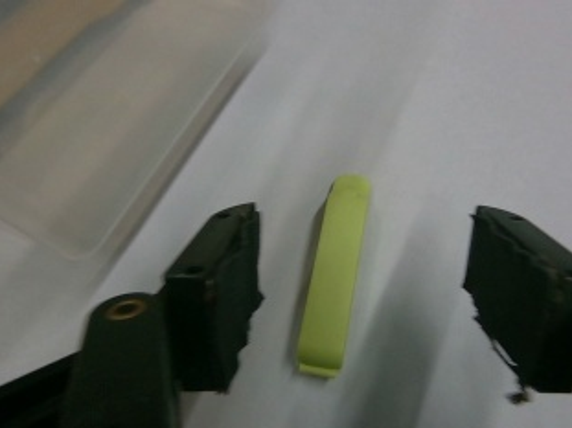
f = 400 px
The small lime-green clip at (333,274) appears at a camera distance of 11.4 cm.
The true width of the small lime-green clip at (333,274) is 1.4 cm.
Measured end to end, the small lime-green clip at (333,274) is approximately 6.3 cm.
